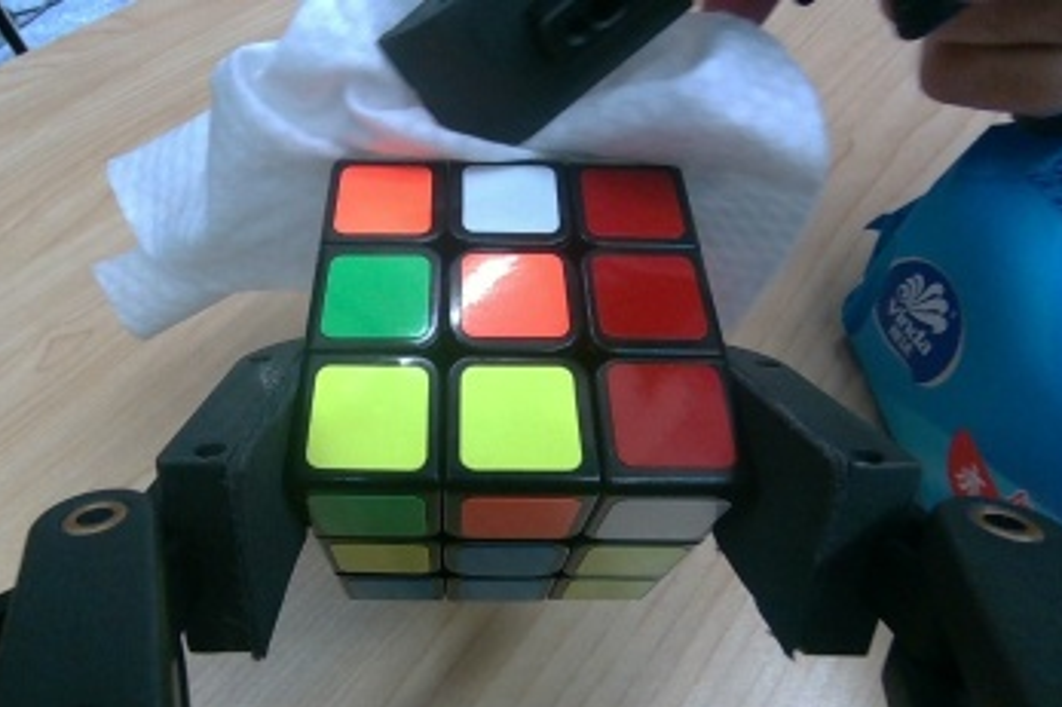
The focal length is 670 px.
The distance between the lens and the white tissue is 3.8 inches.
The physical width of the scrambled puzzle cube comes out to 1.9 inches.
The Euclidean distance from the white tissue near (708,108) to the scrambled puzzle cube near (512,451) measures 2.4 inches.
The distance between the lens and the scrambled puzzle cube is 2.8 inches.
